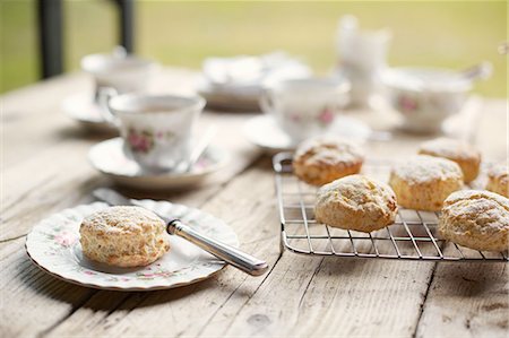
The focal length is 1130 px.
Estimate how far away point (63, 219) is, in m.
0.928
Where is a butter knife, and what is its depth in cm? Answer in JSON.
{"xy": [193, 235], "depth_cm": 87.9}
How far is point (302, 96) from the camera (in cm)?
119.6
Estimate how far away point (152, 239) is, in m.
0.860
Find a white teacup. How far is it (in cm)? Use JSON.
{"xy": [155, 127], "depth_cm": 106.8}
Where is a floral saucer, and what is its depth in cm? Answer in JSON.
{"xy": [156, 275], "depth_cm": 83.9}
